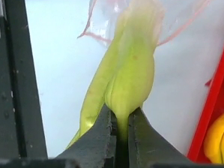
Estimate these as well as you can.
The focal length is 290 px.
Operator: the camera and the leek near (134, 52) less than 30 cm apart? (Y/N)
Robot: Y.
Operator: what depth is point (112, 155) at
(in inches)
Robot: 3.3
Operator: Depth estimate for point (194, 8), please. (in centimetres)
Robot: 55.5
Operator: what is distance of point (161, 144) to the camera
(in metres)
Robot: 0.091
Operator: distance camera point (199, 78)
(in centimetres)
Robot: 51.8
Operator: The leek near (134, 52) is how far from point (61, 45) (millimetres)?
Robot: 410
